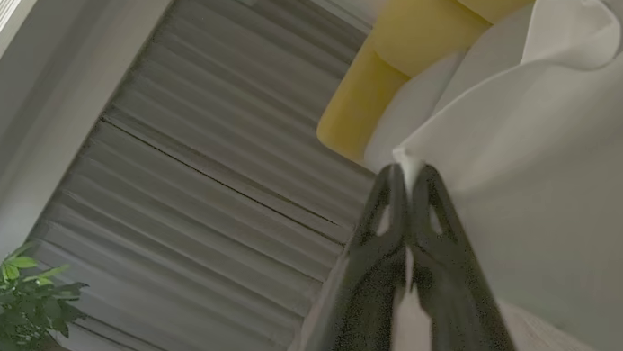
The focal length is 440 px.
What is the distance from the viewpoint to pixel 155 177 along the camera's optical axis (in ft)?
11.614

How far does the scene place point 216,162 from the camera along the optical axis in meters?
3.524

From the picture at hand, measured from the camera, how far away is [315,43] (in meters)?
3.440

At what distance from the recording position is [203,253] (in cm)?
358.5

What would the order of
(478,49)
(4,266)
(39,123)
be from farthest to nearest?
(39,123) > (4,266) > (478,49)

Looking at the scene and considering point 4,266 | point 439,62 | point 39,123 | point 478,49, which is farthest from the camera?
point 39,123

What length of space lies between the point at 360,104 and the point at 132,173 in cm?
185.9

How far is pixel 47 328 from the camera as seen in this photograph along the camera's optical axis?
287.9 centimetres

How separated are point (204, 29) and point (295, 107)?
0.884m

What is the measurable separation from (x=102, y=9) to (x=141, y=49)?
0.350 m

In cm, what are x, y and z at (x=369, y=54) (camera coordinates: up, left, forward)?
(71.8, -34.1, 254.8)

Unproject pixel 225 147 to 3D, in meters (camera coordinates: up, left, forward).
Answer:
(0.222, 0.631, 3.514)

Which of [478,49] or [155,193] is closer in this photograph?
[478,49]

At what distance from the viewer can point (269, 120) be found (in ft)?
11.461

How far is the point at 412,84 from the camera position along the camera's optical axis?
2132 millimetres

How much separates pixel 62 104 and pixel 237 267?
169.8cm

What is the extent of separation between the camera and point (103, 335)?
3639 mm

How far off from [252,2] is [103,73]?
1.221m

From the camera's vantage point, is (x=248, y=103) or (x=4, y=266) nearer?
(x=4, y=266)

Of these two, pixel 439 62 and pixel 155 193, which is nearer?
pixel 439 62

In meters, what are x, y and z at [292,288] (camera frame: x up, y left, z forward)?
(-0.874, 0.130, 3.595)

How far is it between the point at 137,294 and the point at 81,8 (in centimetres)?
203.6

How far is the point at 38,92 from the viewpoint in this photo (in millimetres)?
3223
